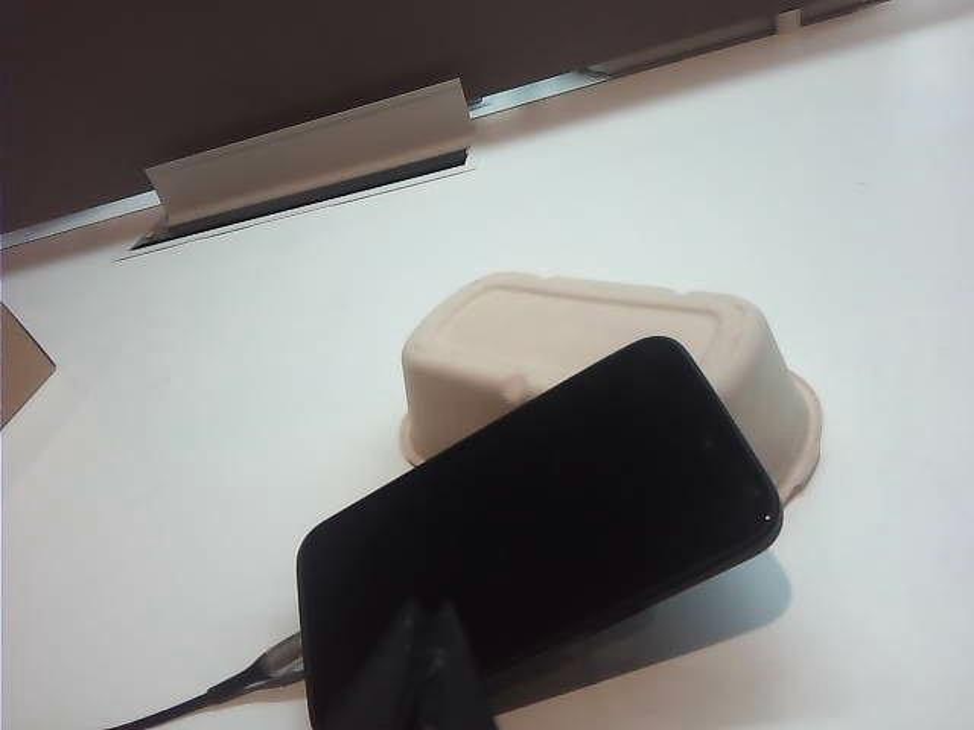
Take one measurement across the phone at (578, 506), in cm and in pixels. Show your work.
Actual size ≈ 15.9 cm
Endpoints: (304, 644), (735, 428)
Size in the image = √((735 − 304)² + (644 − 428)²) = 482 px
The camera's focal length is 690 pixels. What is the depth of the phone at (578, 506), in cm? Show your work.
Distance = focal length × actual size / size in the image = 690 × 15.9 / 482 = 22.8 cm
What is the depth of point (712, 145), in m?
0.520
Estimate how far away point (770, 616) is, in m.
0.218
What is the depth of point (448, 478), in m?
0.243
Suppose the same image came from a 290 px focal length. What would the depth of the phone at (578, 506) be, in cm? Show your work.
Distance = focal length × actual size / size in the image = 290 × 15.9 / 482 = 9.6 cm
